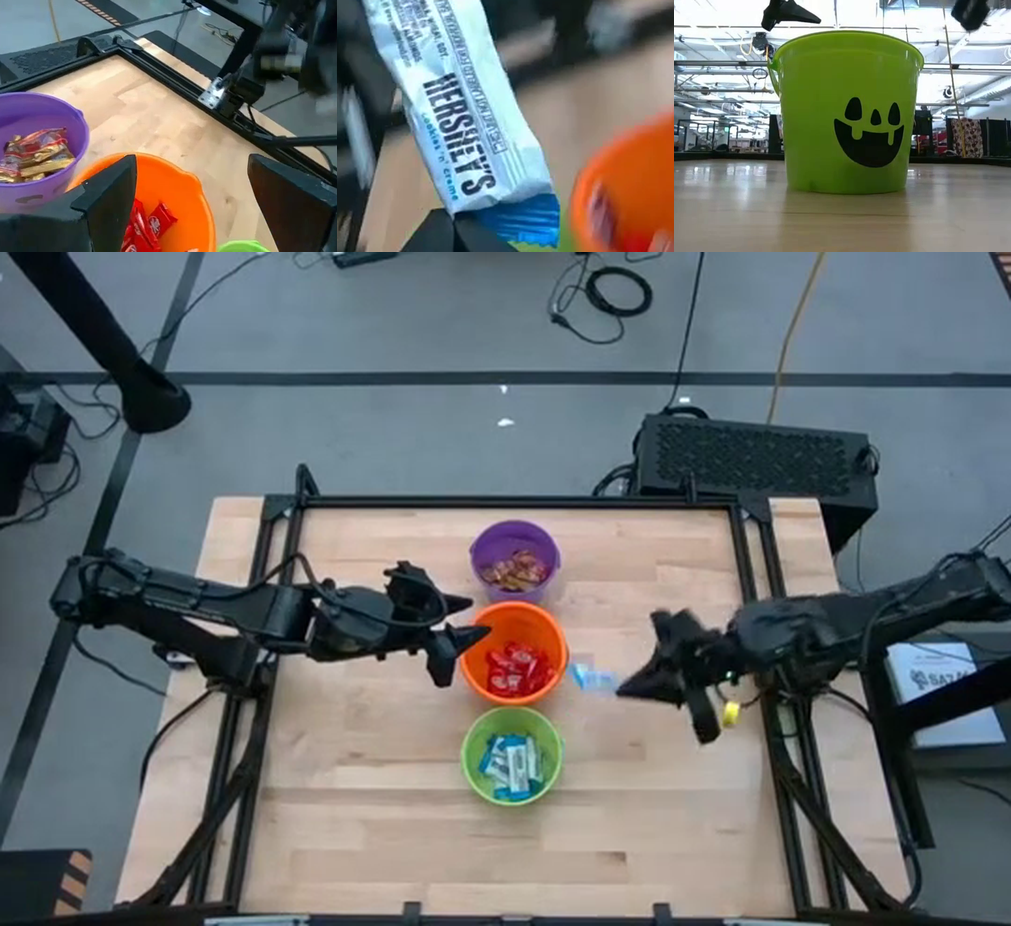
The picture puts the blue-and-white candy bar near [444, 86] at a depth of 0.110 meters.
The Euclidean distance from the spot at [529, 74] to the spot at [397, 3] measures 0.593 meters.
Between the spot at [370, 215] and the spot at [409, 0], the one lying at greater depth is the spot at [370, 215].
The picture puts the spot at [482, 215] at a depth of 0.105 meters.
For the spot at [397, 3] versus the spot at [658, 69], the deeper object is the spot at [658, 69].
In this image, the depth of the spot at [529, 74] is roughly 0.700 meters.
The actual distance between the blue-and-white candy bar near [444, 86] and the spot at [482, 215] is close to 0.034 meters.
